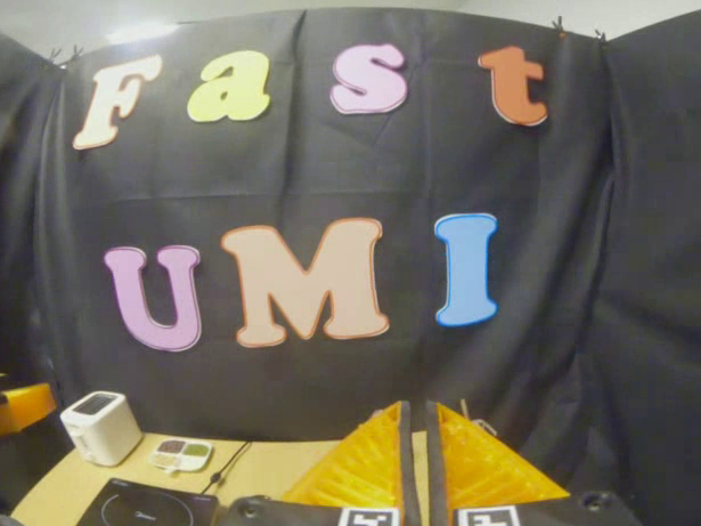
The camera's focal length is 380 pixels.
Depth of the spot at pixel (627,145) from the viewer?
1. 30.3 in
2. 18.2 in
1
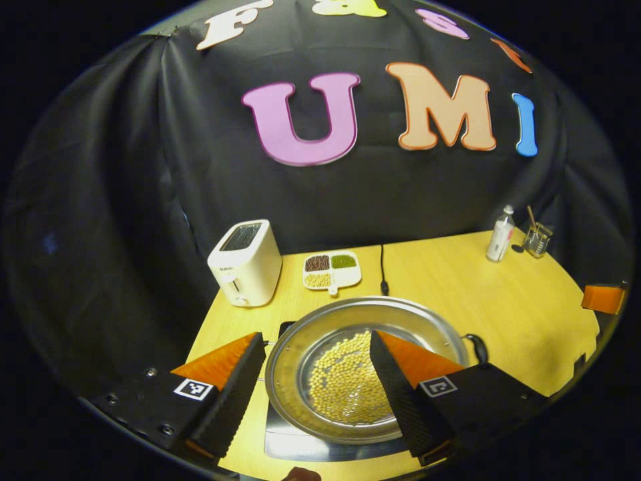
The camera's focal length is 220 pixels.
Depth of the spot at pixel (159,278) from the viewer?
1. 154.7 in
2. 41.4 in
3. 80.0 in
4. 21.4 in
4
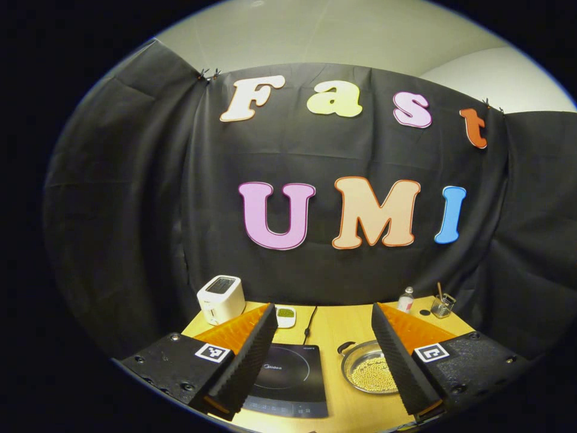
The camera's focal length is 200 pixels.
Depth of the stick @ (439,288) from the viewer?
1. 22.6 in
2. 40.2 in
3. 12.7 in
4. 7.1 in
1
